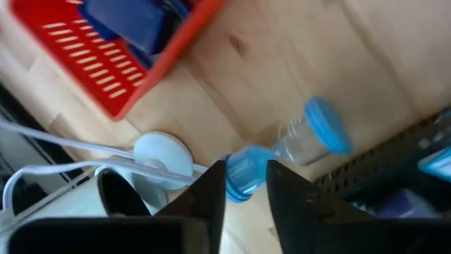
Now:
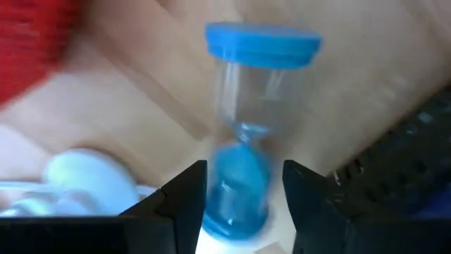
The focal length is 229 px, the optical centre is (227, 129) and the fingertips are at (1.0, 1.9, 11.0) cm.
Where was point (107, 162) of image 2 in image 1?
[176, 143]
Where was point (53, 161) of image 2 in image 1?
[140, 138]
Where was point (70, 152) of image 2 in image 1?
[154, 134]
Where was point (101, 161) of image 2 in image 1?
[172, 141]
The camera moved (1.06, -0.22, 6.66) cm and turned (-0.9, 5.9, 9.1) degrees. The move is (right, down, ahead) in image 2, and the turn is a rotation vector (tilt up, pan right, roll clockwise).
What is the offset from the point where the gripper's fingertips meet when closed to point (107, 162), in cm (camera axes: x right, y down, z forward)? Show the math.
Match in image 1: (176, 143)
Lens distortion: small
With the camera's turn undone = (176, 143) rotated by (0.9, -5.9, -9.1) degrees = (153, 150)
Parallax in x = 153 - 107 = 46 px
Pixels from centre = 153 - 227 = -74 px
Depth = (focal length · move right - pixels from centre · move ahead) / parallax = (229 · 1.06 - (-74) · 6.66) / 46 = (242.74 - (-492.84)) / 46 = 735.58 / 46 = 16.0 cm
Right of the camera = (x - centre x) · depth / focal length = (107 - 227) · 16.0 / 229 = -8.4 cm
Down from the camera = (y - centre y) · depth / focal length = (162 - 129) · 16.0 / 229 = 2.3 cm
From the fingertips = (right, down, depth) - fingertips = (-8.4, 2.3, 16.0) - (1.0, 1.9, 11.0) = (-9.4, 0.4, 5.0) cm
Would the fingertips close on that exact spot? no
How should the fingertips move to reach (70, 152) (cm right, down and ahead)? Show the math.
Match in image 1: (154, 134)
Lens distortion: small
With the camera's turn undone = (154, 134) rotated by (0.9, -5.9, -9.1) degrees = (129, 144)
Parallax in x = 129 - 70 = 59 px
Pixels from centre = 129 - 227 = -98 px
Depth = (focal length · move right - pixels from centre · move ahead) / parallax = (229 · 1.06 - (-98) · 6.66) / 59 = (242.74 - (-652.68)) / 59 = 895.42 / 59 = 15.2 cm
Right of the camera ≈ -10.6 cm
Down from the camera ≈ 1.6 cm
From the fingertips = (right, down, depth) - fingertips = (-10.6, 1.6, 15.2) - (1.0, 1.9, 11.0) = (-11.6, -0.3, 4.2) cm
Would the fingertips close on that exact spot? no
